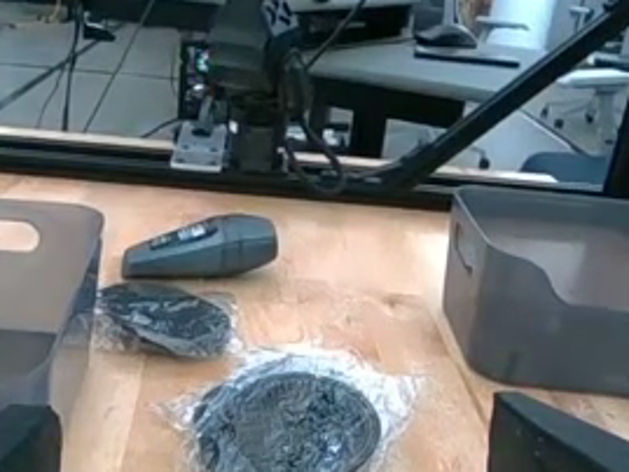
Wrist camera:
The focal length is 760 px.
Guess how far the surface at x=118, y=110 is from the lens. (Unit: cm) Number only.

315.2

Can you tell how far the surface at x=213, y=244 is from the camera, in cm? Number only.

55.3

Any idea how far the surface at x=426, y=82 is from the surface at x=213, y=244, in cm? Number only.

66.8

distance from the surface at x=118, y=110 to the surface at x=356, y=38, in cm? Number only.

194.6

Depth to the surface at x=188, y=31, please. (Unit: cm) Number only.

127.0

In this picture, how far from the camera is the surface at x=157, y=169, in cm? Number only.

76.2

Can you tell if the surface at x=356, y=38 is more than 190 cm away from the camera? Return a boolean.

false

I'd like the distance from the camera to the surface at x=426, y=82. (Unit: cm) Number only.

113.8

